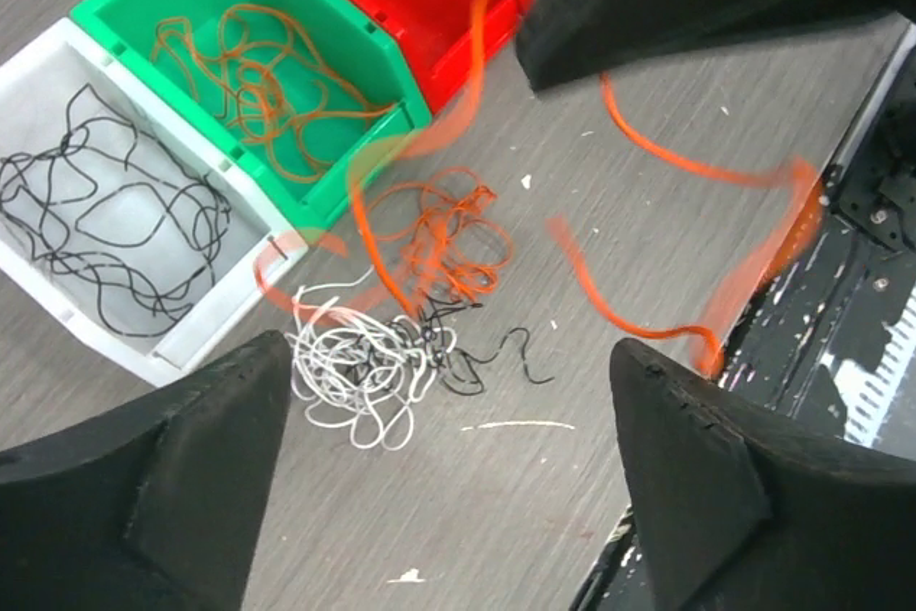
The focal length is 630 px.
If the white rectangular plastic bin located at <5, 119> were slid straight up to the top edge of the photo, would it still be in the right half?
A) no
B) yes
A

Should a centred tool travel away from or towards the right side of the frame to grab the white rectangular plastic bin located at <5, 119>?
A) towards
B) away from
B

